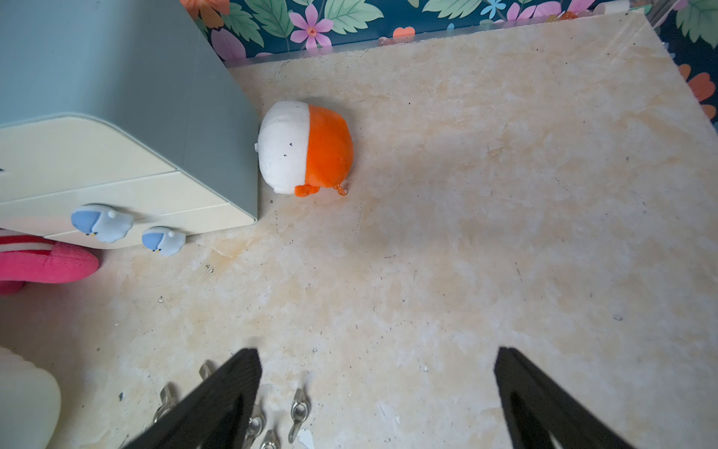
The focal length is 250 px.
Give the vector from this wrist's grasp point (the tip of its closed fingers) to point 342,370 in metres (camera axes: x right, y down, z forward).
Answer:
(-0.022, 0.075, 0.132)

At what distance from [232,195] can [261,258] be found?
0.070m

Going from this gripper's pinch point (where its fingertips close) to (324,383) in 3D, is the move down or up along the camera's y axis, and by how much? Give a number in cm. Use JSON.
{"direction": "down", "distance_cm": 8.5}

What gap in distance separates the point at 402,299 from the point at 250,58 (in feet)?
1.245

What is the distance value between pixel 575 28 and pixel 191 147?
475 millimetres

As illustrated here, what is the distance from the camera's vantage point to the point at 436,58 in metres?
0.333

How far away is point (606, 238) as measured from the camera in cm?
24.7

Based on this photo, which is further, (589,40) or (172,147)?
(589,40)

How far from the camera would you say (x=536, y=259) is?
0.803 ft

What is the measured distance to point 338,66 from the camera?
338 mm

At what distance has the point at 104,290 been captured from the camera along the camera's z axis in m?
0.266

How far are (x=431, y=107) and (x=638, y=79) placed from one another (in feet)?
0.825

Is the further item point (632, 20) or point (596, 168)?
point (632, 20)

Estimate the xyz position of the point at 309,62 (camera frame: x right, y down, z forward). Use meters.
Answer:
(-0.077, -0.202, 0.343)

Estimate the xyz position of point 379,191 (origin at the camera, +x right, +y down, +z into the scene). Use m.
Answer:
(0.014, -0.030, 0.278)

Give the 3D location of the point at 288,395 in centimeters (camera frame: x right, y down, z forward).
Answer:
(-6.9, 14.5, 22.4)

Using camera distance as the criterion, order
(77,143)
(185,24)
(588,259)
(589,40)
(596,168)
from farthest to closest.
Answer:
(589,40) > (596,168) > (588,259) > (185,24) > (77,143)

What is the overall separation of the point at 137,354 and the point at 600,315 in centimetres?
43.5

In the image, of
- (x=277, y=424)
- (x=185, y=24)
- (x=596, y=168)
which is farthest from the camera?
(x=596, y=168)

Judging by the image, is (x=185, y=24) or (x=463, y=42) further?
(x=463, y=42)

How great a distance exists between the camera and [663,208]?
0.827 feet

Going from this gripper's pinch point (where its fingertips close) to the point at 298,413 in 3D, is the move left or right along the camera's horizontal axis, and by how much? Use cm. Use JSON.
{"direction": "left", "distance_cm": 6.0}

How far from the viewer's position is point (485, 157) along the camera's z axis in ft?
0.928

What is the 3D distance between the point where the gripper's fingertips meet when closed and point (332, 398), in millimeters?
160

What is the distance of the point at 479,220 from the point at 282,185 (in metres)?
0.200

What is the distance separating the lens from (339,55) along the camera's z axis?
1.127 ft

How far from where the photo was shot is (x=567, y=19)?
35.4cm
